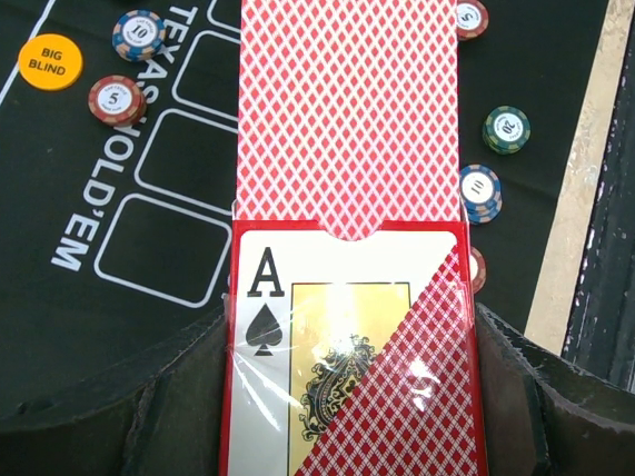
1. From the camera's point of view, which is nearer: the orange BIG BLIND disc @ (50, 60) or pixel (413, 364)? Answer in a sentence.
That would be pixel (413, 364).
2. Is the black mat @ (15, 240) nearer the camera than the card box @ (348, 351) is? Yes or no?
no
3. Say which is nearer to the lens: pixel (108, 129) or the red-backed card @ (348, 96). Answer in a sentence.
The red-backed card @ (348, 96) sits closer.
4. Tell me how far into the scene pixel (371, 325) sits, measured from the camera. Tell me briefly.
Close to 11.9 cm.
